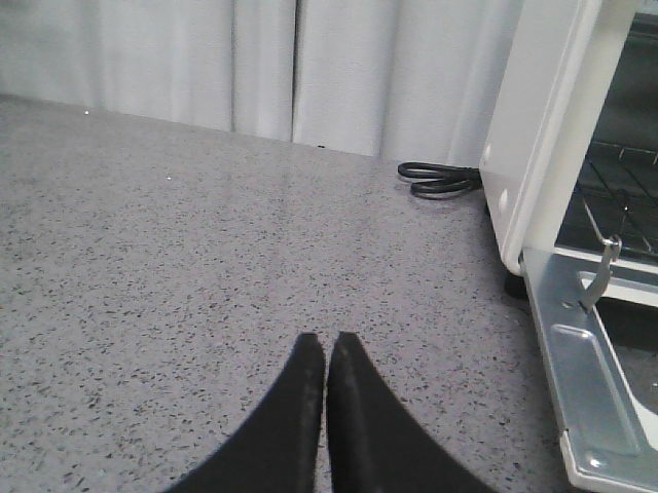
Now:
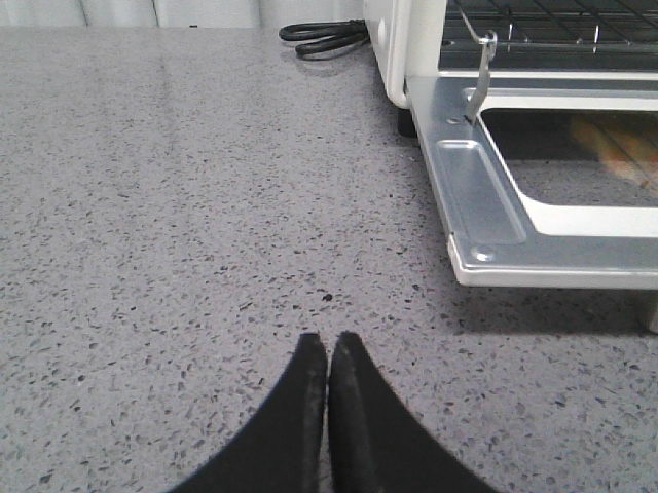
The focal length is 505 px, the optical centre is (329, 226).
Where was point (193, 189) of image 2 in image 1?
[313, 311]
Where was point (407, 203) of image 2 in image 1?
[511, 370]
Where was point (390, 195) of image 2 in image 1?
[494, 357]
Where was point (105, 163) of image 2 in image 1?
[241, 270]
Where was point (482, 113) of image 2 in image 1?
[597, 303]
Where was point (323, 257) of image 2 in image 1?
[428, 411]
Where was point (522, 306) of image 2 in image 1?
out of view
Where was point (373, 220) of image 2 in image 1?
[477, 381]
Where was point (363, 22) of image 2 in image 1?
[477, 171]
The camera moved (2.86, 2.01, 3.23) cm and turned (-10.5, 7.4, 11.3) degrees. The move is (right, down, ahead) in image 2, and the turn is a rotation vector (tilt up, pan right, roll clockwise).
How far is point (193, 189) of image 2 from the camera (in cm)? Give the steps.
Match in image 1: (313, 311)
Lens distortion: small
Corrected for the turn = (313, 311) rotated by (10.5, -7.4, -11.3) degrees = (256, 226)
Parallax in x = 256 - 193 = 63 px
Pixels from centre = 256 - 329 = -73 px
Depth = (focal length * move right - pixels from centre * move ahead) / parallax = (505 * 2.86 - (-73) * 3.23) / 63 = (1444.3 - (-235.79)) / 63 = 1680.09 / 63 = 26.7 cm
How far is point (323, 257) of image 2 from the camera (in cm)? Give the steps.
Match in image 1: (428, 411)
Lens distortion: small
Corrected for the turn = (428, 411) rotated by (10.5, -7.4, -11.3) degrees = (382, 295)
Parallax in x = 382 - 323 = 59 px
Pixels from centre = 382 - 329 = 53 px
Depth = (focal length * move right - pixels from centre * move ahead) / parallax = (505 * 2.86 - 53 * 3.23) / 59 = (1444.3 - 171.19) / 59 = 1273.11 / 59 = 21.6 cm
